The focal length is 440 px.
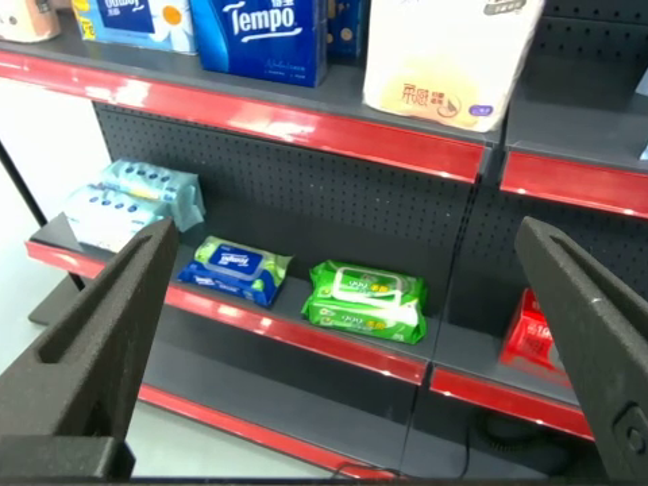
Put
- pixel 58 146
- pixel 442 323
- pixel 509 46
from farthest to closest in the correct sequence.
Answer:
pixel 58 146 > pixel 442 323 > pixel 509 46

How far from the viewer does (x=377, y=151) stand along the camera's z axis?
0.465m

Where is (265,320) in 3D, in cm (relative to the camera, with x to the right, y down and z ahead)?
(-9.8, 13.1, 73.5)

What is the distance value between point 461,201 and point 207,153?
503 mm

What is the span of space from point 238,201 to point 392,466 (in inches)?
25.33

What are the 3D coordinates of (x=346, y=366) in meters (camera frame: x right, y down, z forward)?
(0.054, 0.300, 1.061)

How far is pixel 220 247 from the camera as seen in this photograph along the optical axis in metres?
0.793

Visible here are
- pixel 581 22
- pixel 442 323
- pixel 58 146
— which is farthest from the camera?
pixel 58 146

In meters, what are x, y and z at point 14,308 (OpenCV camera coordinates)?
(-0.949, 0.201, 1.320)

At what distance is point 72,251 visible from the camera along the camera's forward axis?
815 mm

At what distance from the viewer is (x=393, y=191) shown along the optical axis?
80.8 cm

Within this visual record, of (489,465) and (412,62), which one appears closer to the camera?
(412,62)

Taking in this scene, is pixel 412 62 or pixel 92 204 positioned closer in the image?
pixel 412 62

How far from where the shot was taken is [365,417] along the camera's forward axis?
3.197 ft

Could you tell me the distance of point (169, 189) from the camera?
82.7cm

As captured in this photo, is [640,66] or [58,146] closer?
[640,66]

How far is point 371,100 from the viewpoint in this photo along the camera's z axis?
476 millimetres

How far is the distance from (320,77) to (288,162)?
0.335 m

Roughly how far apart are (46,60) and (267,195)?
45.1 centimetres

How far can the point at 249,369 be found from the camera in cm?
104.2

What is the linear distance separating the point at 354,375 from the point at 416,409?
158 mm

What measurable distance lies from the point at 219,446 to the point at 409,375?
0.567 metres

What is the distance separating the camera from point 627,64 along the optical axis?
1.945 feet
